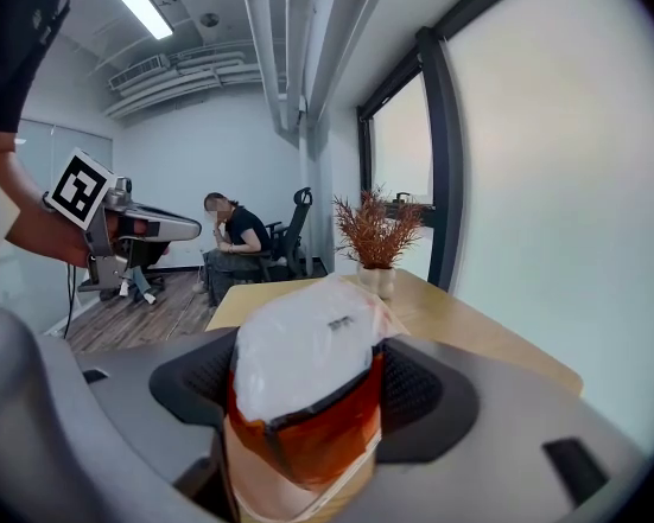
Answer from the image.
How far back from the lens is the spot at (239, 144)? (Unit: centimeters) 203.2cm.
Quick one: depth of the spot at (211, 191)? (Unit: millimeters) 2183mm.
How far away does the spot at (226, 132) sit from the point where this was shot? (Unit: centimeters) 193.3cm.
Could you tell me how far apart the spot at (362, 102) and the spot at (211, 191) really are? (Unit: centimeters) 226.3cm.
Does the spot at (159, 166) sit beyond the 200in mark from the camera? No.
